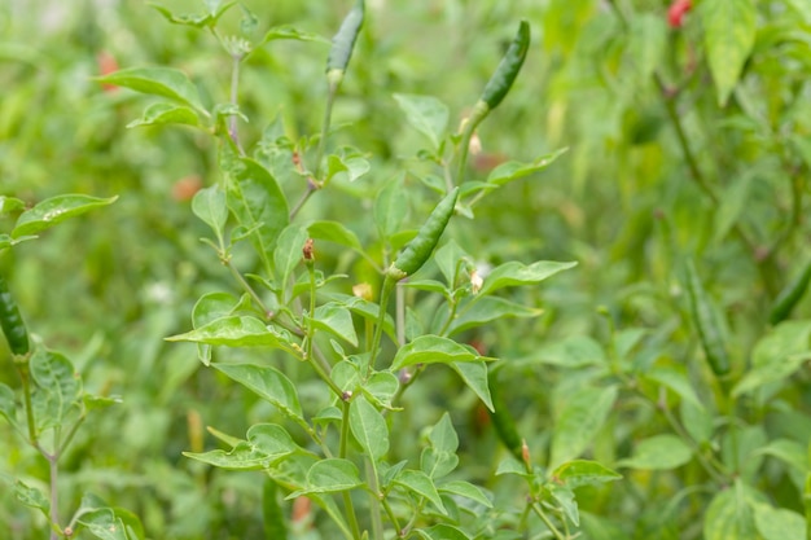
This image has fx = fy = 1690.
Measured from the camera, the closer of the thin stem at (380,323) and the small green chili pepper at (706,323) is the thin stem.
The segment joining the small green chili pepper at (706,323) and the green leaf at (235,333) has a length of 30.4 centimetres.
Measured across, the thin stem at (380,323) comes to 0.2 centimetres.
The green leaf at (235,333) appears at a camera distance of 56.9 centimetres.
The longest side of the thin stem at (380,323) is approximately 3.6 centimetres.
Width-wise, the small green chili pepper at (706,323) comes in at 1.0 centimetres.
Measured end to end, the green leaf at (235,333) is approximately 4.1 centimetres.
